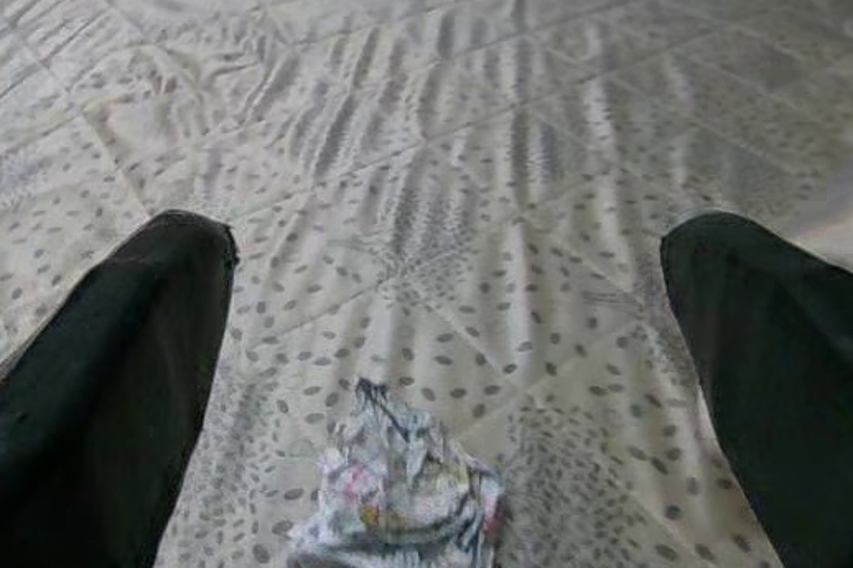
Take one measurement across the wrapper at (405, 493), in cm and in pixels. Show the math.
True size ≈ 7.5 cm
Edges: (321, 470), (497, 519)
Size in the image = √((497 − 321)² + (519 − 470)²) = 183 px
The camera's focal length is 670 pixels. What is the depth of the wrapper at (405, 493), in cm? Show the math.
Depth = focal length × true size / size in the image = 670 × 7.5 / 183 = 27.5 cm
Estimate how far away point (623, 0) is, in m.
0.702
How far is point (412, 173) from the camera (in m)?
0.463
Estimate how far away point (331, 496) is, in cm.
27.7
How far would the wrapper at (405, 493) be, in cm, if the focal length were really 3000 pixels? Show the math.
Depth = focal length × true size / size in the image = 3000 × 7.5 / 183 = 123.0 cm
